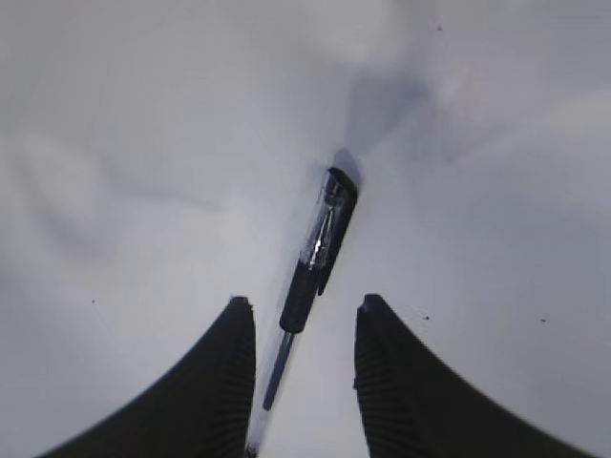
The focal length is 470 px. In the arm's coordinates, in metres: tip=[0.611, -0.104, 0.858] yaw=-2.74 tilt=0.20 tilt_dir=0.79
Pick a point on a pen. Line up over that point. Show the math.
Pen: pixel (338, 196)
Going straight down, the gripper lands at: (326, 215)
Gap right in the picture ≈ 0.004 m
Gap up in the picture ≈ 0.008 m
Picture right, in the arm's axes = (cos(yaw), sin(yaw)) = (cos(-2.74), sin(-2.74)) = (-0.920, -0.391)
Picture up, in the arm's axes = (-sin(yaw), cos(yaw)) = (0.391, -0.920)
Move = gap right * picture right + gap up * picture up = 0.004 * (-0.920, -0.391) + 0.008 * (0.391, -0.920) = (-0.001, -0.009) m
Goal = tip + move = (0.611, -0.104) + (-0.001, -0.009) = (0.610, -0.113) m
Length of the move = sqrt((-0.001)^2 + (-0.009)^2) = 0.009 m
Lined up before moving (within 0.02 m)? 0.009 < 0.02, so yes
